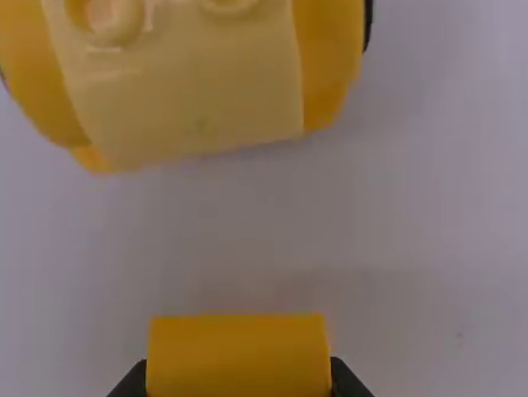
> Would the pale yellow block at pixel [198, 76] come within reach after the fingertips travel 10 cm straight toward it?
Yes
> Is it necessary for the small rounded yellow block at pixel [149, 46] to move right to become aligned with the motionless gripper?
Yes
